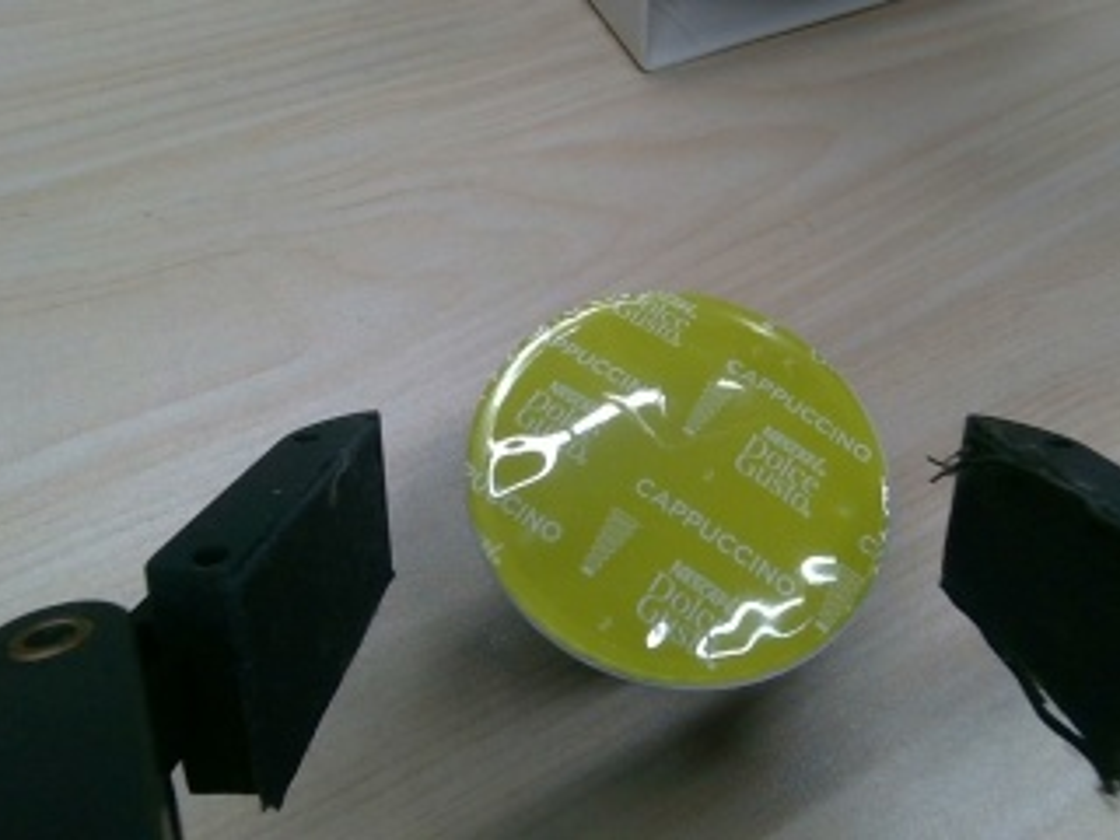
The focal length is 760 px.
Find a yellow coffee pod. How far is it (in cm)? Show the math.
Pixel: (677, 463)
Opposite edges: (470, 491), (883, 491)
Apparent size = 883 - 470 = 413 px
True size ≈ 5.2 cm
Depth = focal length × true size / apparent size = 760 × 5.2 / 413 = 9.6 cm
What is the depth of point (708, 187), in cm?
16.6
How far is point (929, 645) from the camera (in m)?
0.123
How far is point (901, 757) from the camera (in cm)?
11.4
